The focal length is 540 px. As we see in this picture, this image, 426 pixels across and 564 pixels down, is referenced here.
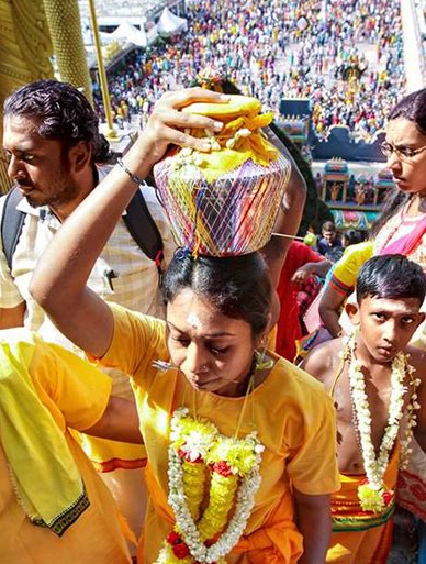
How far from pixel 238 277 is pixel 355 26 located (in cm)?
3622

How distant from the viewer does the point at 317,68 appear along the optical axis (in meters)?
28.2

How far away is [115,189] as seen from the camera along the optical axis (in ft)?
4.13

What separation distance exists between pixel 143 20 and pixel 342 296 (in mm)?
32401

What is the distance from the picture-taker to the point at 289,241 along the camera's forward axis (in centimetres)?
187

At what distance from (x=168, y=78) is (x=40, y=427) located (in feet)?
91.3

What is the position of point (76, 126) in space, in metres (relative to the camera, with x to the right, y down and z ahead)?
(-0.45, -0.51, 1.77)

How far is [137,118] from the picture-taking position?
69.4 ft

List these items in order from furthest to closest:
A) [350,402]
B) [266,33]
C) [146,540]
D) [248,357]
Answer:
[266,33], [350,402], [146,540], [248,357]

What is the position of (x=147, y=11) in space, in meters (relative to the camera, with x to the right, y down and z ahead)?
(-3.96, -16.36, 32.68)

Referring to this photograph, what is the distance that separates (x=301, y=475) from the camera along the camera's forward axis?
1610 mm

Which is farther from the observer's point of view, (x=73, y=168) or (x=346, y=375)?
(x=346, y=375)

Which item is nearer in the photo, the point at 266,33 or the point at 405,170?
the point at 405,170

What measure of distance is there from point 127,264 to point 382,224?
142cm

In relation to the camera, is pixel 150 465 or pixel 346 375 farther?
pixel 346 375

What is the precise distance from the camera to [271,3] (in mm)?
38218

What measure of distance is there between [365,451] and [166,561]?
0.89m

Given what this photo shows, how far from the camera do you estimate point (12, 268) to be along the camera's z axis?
2.06m

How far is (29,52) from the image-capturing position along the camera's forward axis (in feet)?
24.0

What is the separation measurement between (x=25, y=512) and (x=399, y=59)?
30809 mm

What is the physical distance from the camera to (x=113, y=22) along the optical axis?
104 ft

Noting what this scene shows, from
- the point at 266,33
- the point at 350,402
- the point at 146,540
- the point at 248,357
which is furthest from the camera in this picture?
the point at 266,33

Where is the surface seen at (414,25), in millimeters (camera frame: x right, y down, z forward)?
(11321, -14377, 30274)
